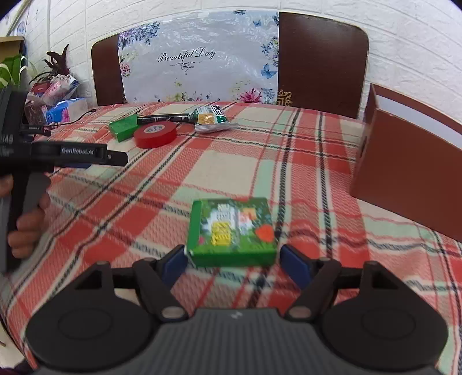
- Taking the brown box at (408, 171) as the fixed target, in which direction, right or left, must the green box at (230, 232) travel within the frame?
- right
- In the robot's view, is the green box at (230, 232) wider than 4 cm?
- yes
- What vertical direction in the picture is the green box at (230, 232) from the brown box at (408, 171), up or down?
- down
